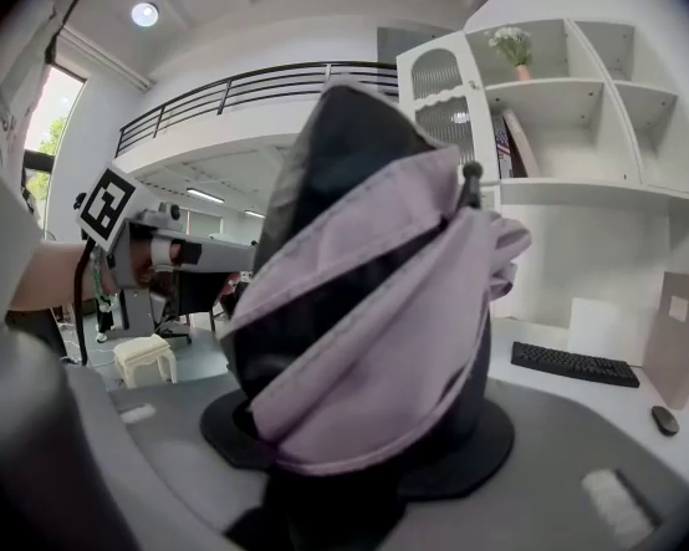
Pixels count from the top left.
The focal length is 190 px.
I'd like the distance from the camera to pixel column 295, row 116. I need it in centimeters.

about 175.8 cm

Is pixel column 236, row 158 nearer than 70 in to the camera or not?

nope

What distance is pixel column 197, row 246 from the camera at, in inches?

about 5.6 in

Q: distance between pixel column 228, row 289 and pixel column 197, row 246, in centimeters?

about 6.9 cm

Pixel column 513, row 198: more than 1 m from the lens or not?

nope

